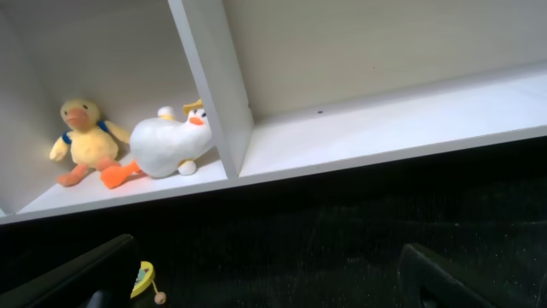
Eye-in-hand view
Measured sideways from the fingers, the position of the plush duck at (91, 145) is 27.8 cm to the left.
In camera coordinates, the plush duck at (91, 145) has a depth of 42.0 cm.
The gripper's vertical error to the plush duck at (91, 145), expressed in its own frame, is 11.0 cm down.
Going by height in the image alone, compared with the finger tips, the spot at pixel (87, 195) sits higher.
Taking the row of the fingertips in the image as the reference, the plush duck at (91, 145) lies above it.
